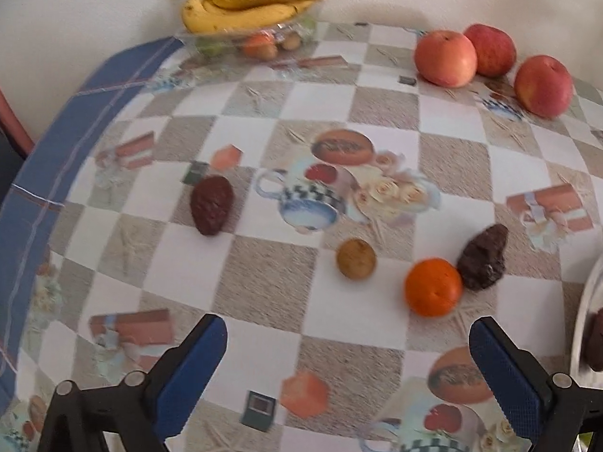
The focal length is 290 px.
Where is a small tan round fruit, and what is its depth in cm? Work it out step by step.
Position in the image: (356, 260)
Opposite edges: (340, 244), (371, 274)
Apparent span = √((371 - 340)² + (274 - 244)²) = 43 px
Real span ≈ 2.7 cm
Depth = focal length · real span / apparent span = 290 · 2.7 / 43 = 18.2 cm
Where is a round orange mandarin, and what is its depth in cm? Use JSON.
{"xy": [432, 286], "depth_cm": 16.5}
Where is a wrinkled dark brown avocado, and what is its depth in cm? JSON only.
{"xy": [482, 257], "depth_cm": 16.9}
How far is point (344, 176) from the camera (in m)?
0.233
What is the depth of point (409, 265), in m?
0.202
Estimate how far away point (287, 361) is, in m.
0.171
